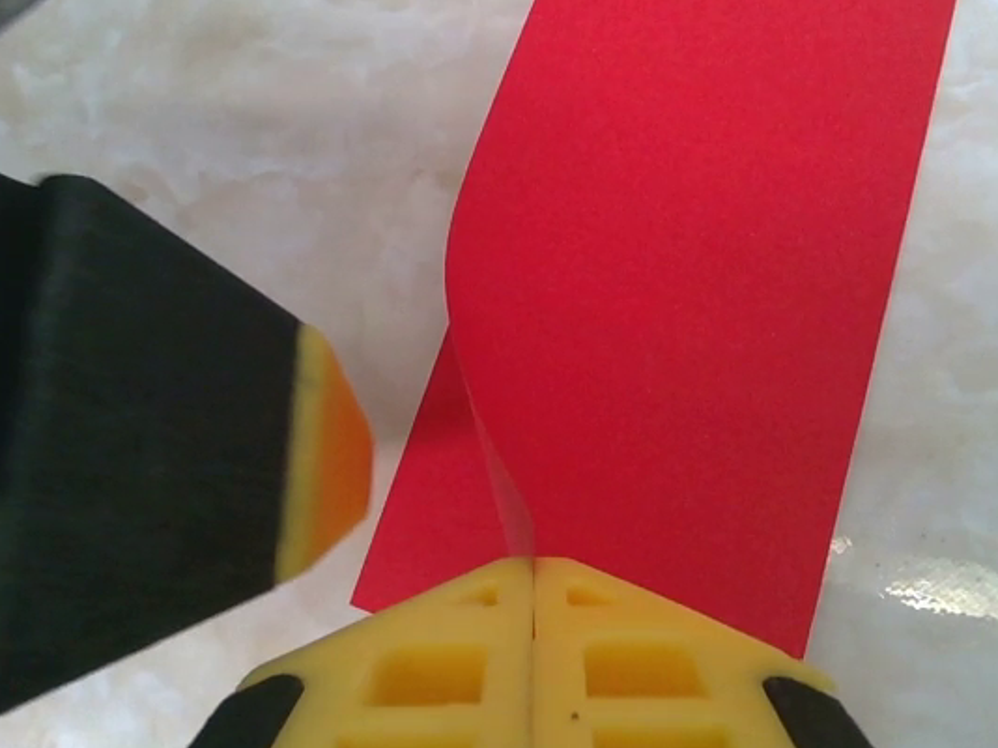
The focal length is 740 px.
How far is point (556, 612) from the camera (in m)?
0.075
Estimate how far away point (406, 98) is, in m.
0.197
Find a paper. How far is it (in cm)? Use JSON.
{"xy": [679, 215], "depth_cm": 17.5}
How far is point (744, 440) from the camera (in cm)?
15.9
